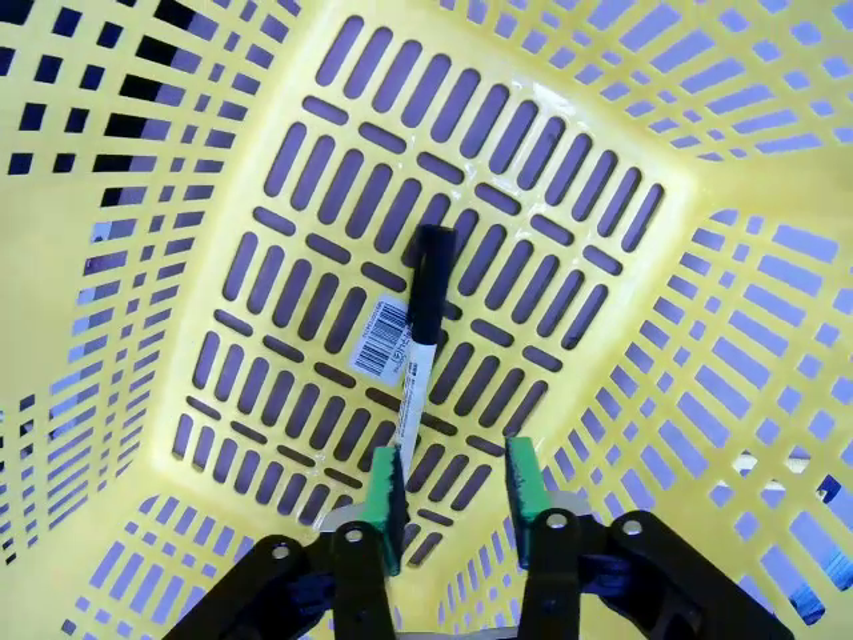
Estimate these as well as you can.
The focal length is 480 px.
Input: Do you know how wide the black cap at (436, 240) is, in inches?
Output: around 0.6 inches
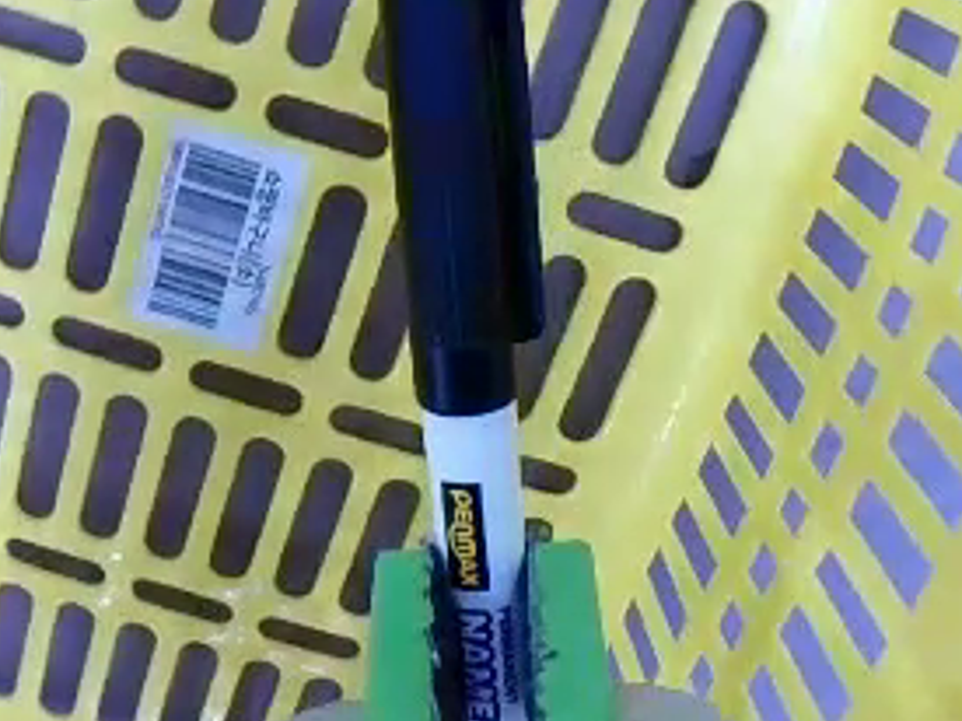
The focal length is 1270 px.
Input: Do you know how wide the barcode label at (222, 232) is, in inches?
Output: around 1.0 inches
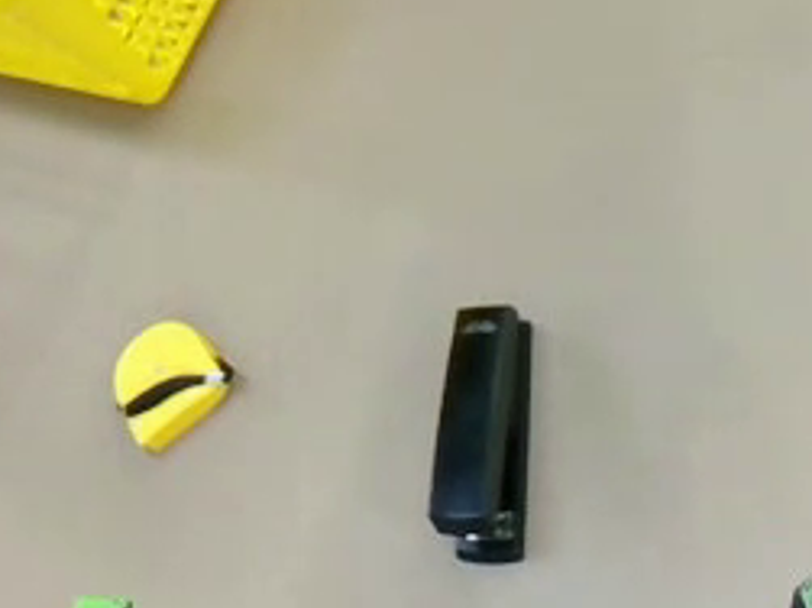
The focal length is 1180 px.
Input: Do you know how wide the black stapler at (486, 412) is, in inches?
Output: around 1.6 inches
